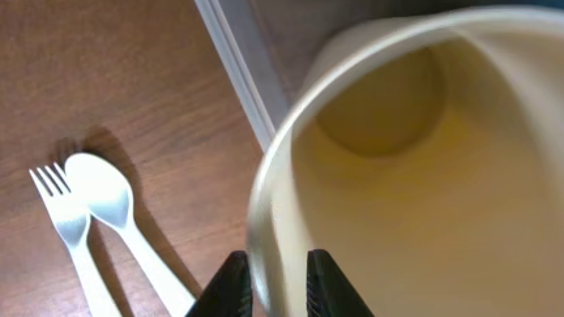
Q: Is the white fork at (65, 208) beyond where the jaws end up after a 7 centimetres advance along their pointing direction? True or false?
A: True.
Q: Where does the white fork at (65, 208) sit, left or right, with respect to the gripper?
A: Left.
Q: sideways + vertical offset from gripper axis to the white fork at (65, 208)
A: 14.1 centimetres left, 9.8 centimetres down.
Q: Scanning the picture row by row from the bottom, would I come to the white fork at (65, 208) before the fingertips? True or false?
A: False.
